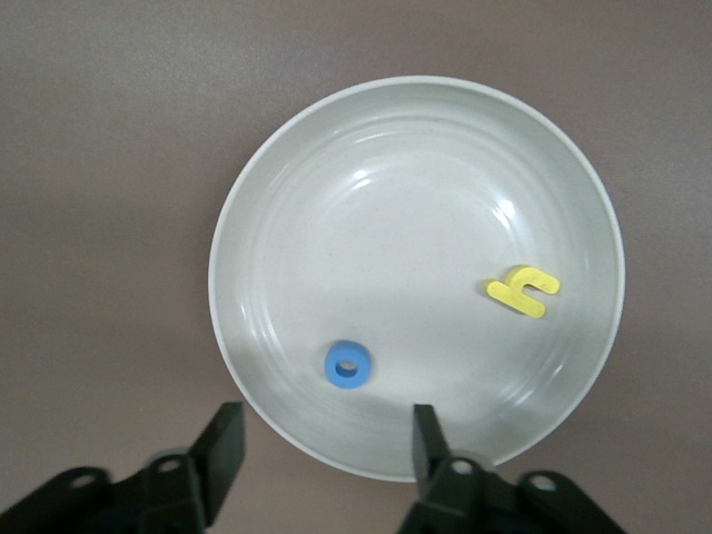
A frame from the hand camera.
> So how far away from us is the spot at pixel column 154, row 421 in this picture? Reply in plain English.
0.248 m.
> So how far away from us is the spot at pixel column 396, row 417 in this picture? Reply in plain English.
0.237 m.
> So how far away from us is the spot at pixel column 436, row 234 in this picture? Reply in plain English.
0.223 m.
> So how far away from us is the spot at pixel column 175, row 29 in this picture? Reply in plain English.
0.213 m.
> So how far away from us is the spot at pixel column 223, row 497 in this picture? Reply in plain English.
0.131 m.
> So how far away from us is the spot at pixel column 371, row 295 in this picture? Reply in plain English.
0.229 m.
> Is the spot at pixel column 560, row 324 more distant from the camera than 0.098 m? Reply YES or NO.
YES
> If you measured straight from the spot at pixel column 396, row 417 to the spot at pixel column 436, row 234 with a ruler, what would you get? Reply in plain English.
Estimated: 0.103 m.
